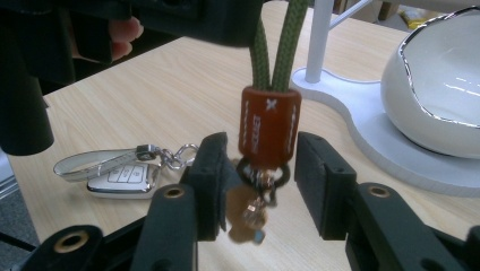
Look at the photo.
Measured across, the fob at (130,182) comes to 3.1 centimetres.
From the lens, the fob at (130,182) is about 22.8 centimetres away.
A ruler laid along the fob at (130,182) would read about 6.5 centimetres.
